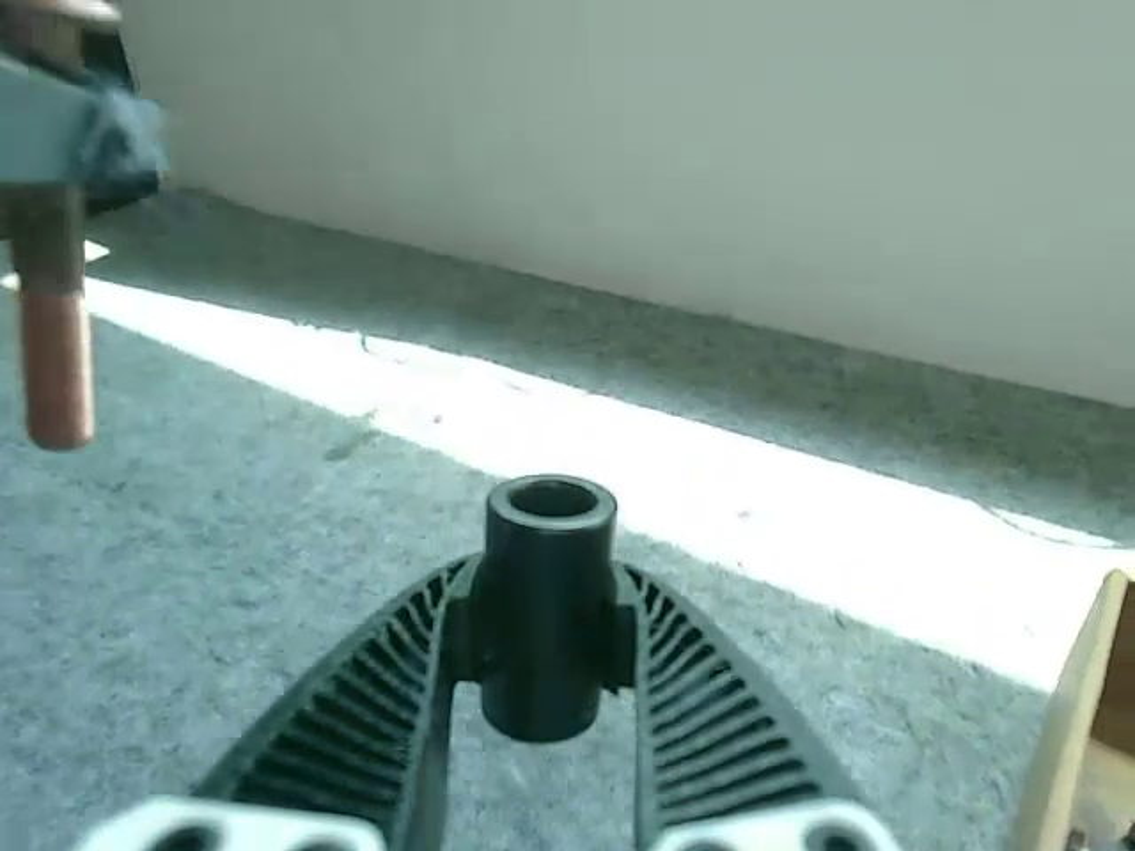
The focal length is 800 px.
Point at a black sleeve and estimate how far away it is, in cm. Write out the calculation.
Position in the image: (545, 594)
Endpoints: (541, 475), (548, 741)
Size in pixels = √((548 - 541)² + (741 - 475)²) = 266 px
True size ≈ 3.9 cm
Distance = focal length × true size / size in pixels = 800 × 3.9 / 266 = 11.7 cm
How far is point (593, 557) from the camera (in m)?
0.110
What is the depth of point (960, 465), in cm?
37.1
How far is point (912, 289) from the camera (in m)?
0.439
